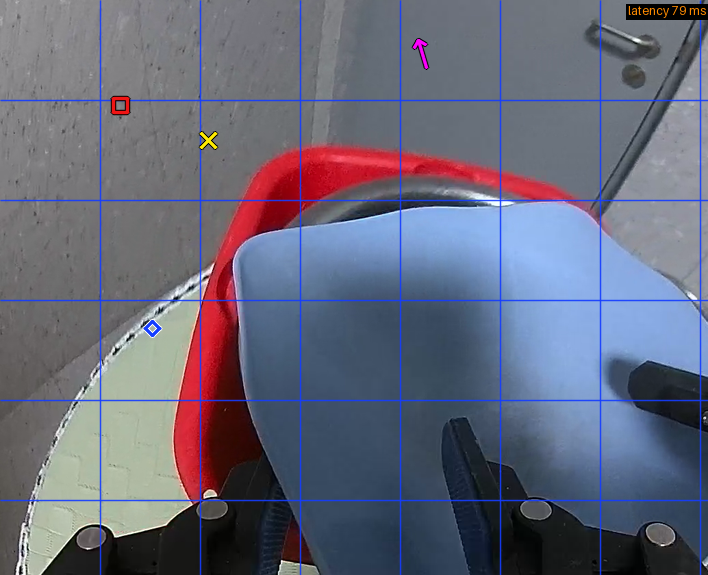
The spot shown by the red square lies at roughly seventy-eight centimetres from the camera.
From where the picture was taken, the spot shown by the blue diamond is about twenty-five centimetres away.
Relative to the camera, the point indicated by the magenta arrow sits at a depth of one hundred six centimetres.
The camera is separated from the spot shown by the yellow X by one hundred three centimetres.
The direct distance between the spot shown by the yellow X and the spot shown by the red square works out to twenty-eight centimetres.
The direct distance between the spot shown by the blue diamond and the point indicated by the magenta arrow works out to one hundred thirteen centimetres.
